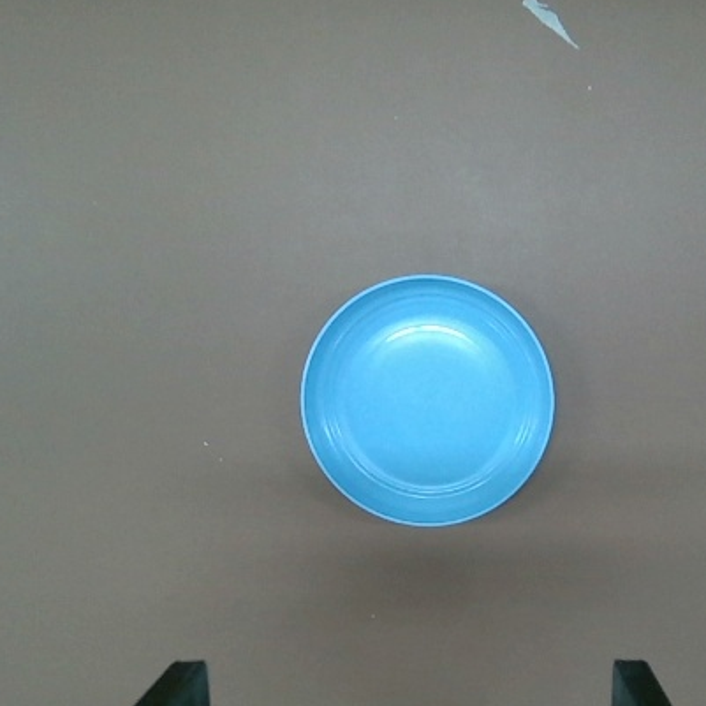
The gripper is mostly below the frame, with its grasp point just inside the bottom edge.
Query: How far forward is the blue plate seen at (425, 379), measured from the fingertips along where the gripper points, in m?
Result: 0.389
